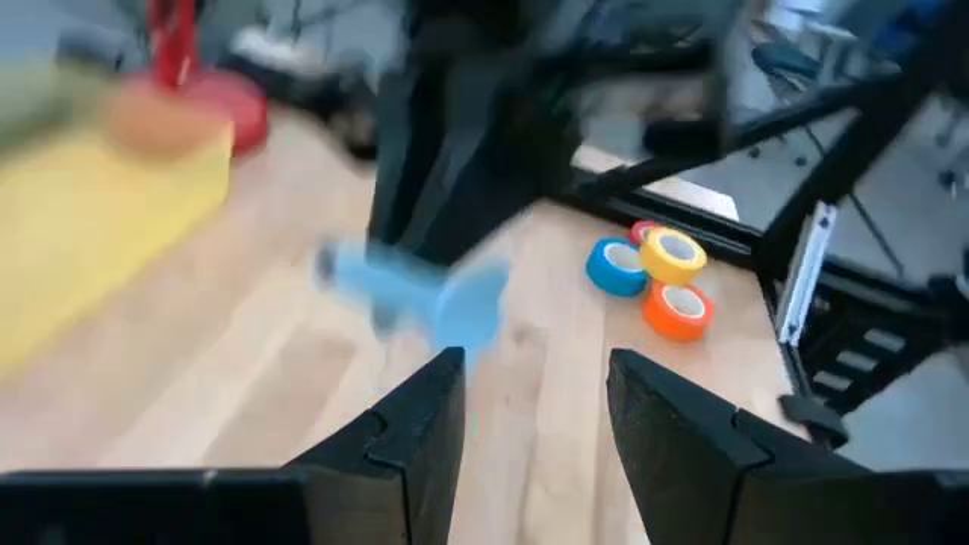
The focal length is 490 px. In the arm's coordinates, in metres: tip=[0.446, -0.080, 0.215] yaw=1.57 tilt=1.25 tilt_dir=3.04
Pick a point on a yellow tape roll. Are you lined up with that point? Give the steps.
Yellow tape roll: at (671, 255)
Going straight down, the gripper lands: below the picture
Gap right in the picture ~ 0.220 m
Gap up in the picture ~ 0.318 m
Picture right, in the arm's axes = (cos(yaw), sin(yaw)) = (cos(1.57), sin(1.57)) = (0.001, 1.000)
Picture up, in the arm's axes = (-sin(yaw), cos(yaw)) = (-1.000, 0.001)
Move = gap right * picture right + gap up * picture up = 0.220 * (0.001, 1.000) + 0.318 * (-1.000, 0.001) = (-0.318, 0.220) m
Target = tip + move = (0.446, -0.080) + (-0.318, 0.220) = (0.128, 0.140) m
Distance to move = sqrt((-0.318)**2 + 0.220**2) = 0.387 m
Lined up (within 0.02 m)? 0.387 >= 0.02, so no
